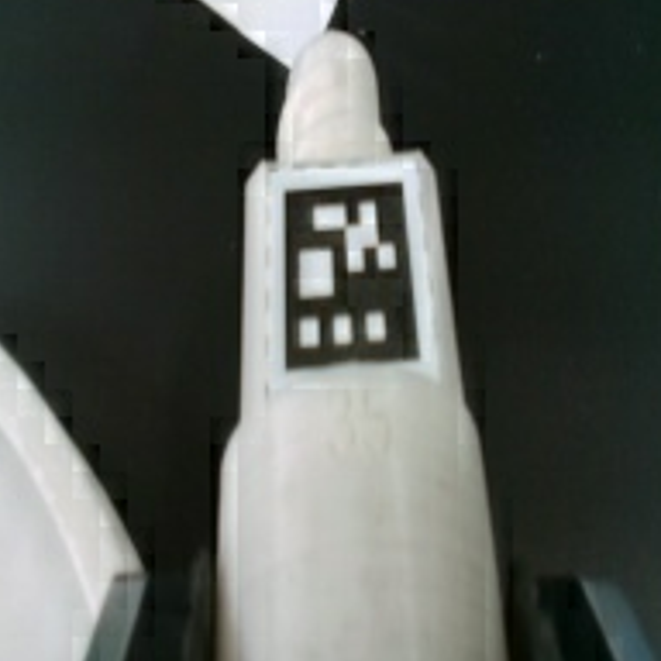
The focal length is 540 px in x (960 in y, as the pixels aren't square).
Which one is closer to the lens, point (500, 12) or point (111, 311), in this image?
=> Point (111, 311).
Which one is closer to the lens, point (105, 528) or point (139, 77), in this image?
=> Point (105, 528).
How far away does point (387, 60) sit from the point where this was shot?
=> 5.6 inches.
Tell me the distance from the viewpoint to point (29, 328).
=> 4.8 inches.
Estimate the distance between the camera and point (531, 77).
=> 5.5 inches.
